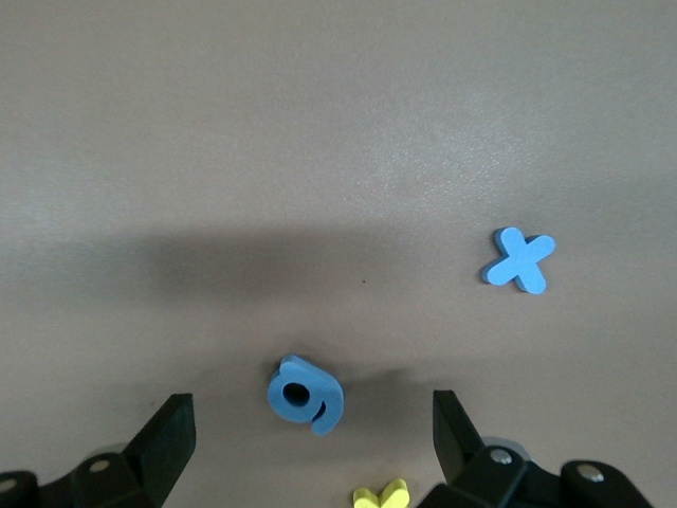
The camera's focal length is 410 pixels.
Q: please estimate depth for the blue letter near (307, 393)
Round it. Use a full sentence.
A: The blue letter near (307, 393) is at a depth of 17 centimetres.
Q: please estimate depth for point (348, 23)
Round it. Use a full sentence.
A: Point (348, 23) is at a depth of 16 centimetres.
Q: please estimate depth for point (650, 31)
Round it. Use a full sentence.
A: Point (650, 31) is at a depth of 16 centimetres.
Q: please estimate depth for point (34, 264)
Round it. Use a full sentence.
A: Point (34, 264) is at a depth of 17 centimetres.
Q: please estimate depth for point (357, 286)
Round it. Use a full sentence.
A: Point (357, 286) is at a depth of 17 centimetres.
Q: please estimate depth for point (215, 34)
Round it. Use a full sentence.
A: Point (215, 34) is at a depth of 16 centimetres.
